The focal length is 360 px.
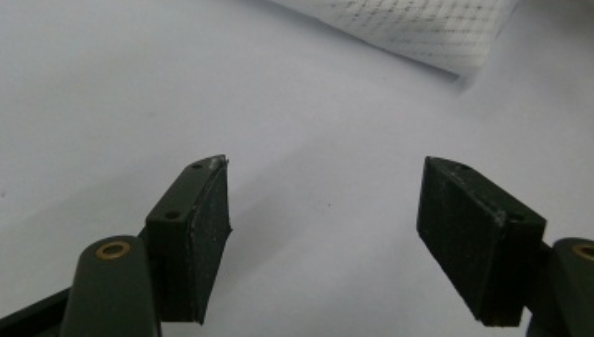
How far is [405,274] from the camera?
0.142m

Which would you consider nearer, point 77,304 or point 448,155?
point 77,304

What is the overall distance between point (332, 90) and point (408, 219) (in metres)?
0.069

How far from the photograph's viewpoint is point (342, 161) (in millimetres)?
156

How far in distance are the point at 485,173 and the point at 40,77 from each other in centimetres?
19.7

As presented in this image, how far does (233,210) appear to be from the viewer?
0.135 m

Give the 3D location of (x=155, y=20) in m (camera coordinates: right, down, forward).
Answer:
(-0.064, -0.067, 0.162)

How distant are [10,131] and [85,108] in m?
0.026

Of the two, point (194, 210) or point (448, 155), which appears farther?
point (448, 155)

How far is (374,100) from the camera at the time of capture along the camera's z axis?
175mm

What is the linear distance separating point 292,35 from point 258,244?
0.105m

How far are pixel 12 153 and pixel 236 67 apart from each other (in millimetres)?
92

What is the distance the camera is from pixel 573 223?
17.5cm

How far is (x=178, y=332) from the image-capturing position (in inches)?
4.49

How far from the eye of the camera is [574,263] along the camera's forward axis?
0.215 feet

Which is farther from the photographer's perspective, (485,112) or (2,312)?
(485,112)

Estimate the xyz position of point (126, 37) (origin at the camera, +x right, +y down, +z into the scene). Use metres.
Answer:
(-0.074, -0.057, 0.155)

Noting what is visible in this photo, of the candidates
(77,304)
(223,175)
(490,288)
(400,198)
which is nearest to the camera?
(77,304)

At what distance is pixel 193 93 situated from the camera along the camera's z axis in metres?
0.152

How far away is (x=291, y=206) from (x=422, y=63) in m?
0.110

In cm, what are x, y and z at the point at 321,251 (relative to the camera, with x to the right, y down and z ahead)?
(0.9, 3.2, 13.7)

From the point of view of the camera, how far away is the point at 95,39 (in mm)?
151

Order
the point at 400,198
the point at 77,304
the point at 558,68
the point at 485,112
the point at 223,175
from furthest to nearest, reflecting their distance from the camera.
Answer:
the point at 558,68
the point at 485,112
the point at 400,198
the point at 223,175
the point at 77,304
